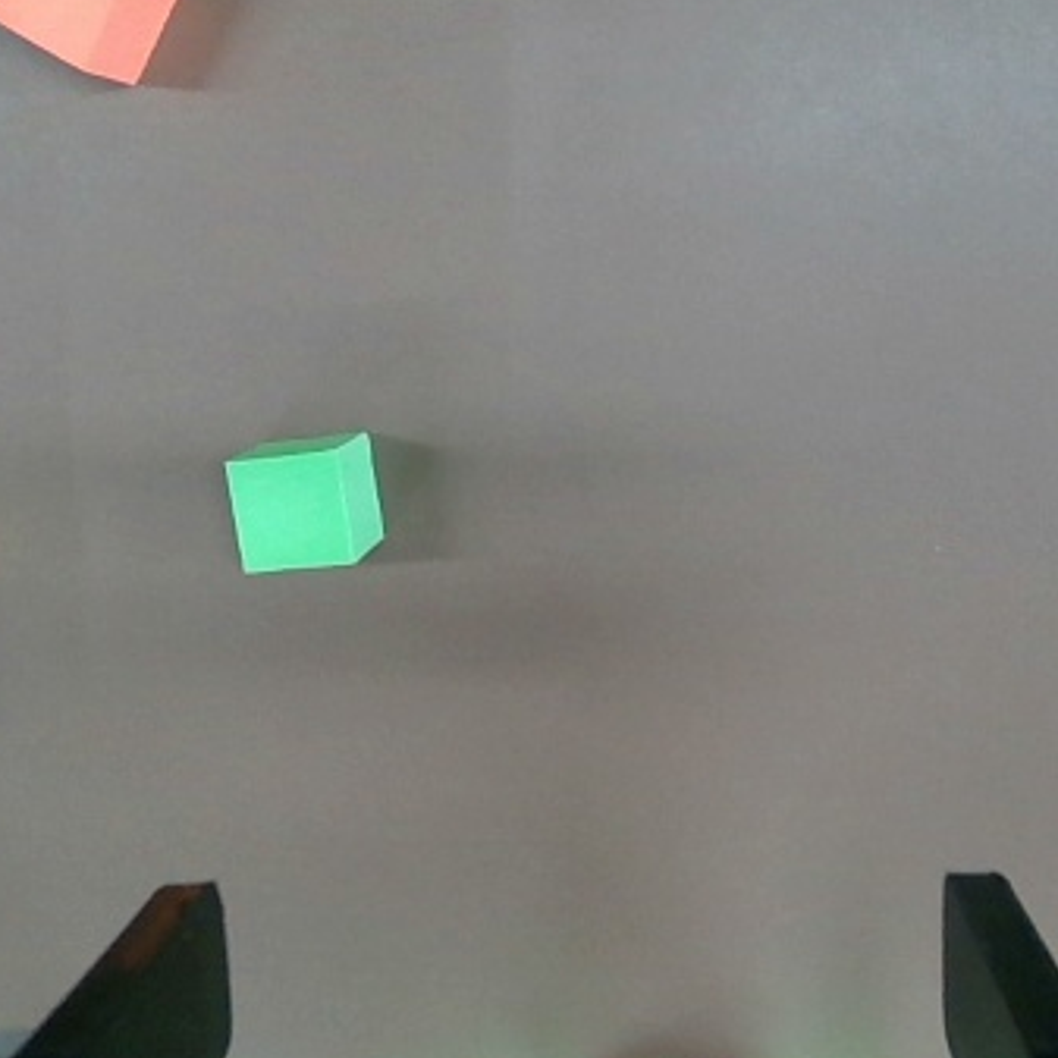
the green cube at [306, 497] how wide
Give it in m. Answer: 0.075
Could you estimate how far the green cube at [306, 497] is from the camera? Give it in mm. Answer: 625
